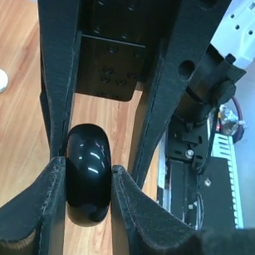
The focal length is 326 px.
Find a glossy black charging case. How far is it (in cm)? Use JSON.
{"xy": [89, 184], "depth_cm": 13.4}
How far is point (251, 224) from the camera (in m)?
0.469
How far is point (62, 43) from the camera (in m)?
0.154
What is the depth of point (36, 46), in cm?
60.7
